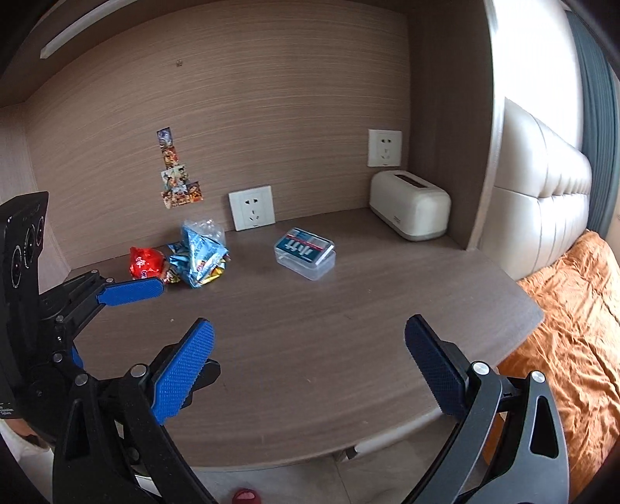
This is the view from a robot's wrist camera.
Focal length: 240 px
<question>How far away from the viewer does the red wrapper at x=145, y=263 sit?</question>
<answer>313mm</answer>
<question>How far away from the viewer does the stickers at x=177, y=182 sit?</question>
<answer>400mm</answer>
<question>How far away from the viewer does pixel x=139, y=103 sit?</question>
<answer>287mm</answer>
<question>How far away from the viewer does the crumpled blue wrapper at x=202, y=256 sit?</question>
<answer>329mm</answer>
